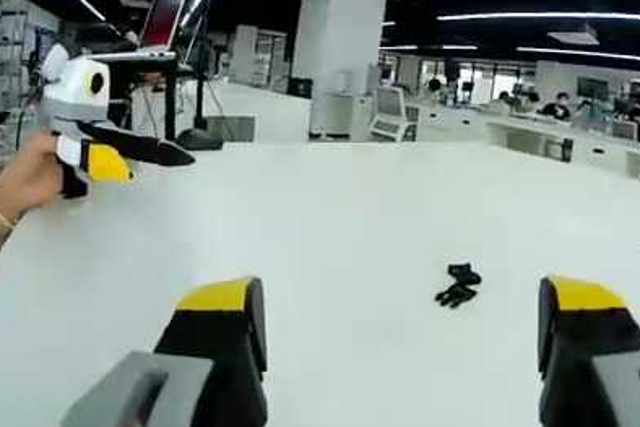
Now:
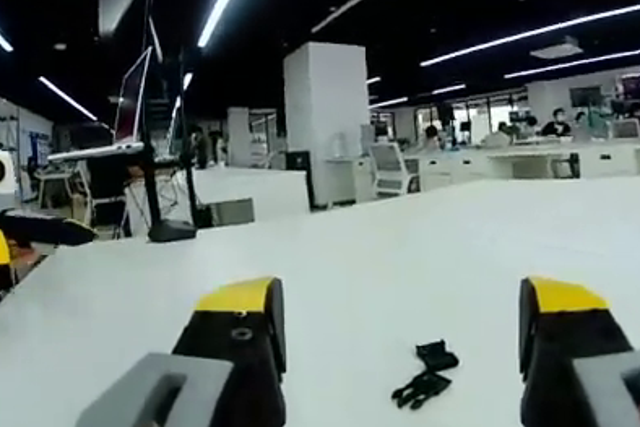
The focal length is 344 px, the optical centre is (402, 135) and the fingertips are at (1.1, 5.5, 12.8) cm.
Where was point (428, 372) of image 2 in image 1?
[459, 285]
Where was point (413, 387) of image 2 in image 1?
[449, 293]
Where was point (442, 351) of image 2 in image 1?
[469, 271]
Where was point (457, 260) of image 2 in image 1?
[467, 212]
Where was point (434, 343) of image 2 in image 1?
[462, 265]
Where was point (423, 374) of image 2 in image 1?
[455, 285]
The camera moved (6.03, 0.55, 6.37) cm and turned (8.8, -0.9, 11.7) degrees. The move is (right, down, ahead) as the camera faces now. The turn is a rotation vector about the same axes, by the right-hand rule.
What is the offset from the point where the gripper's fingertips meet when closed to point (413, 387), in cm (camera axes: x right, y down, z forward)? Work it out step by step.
Same point in image 1: (449, 293)
Lens distortion: too large to triangulate
Estimated depth ≈ 15.3 cm
Right of the camera ≈ 0.6 cm
Down from the camera ≈ 14.0 cm
From the fingertips = (right, down, depth) − fingertips = (0.6, 14.0, 15.3) − (1.1, 5.5, 12.8) = (-0.5, 8.5, 2.5) cm
Between the fingers? no
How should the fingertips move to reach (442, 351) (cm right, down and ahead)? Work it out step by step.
Same point in image 1: (469, 271)
Lens distortion: noticeable, but triangulation still works here
Corrected for the turn = (469, 271) rotated by (-8.8, 0.9, -11.7) degrees = (514, 318)
Disparity in x = 514 − 442 = 72 px
Pixels from centre = 514 − 402 = 112 px
Depth = (focal length × move right − pixels from centre × move ahead) ÷ disparity = (344 × 6.03 − 112 × 6.37) ÷ 72 = (2074.32 − 713.44) ÷ 72 = 1360.88 ÷ 72 = 18.9 cm
Right of the camera ≈ 2.6 cm
Down from the camera ≈ 14.0 cm
From the fingertips = (right, down, depth) − fingertips = (2.6, 14.0, 18.9) − (1.1, 5.5, 12.8) = (1.5, 8.5, 6.1) cm
Between the fingers? no
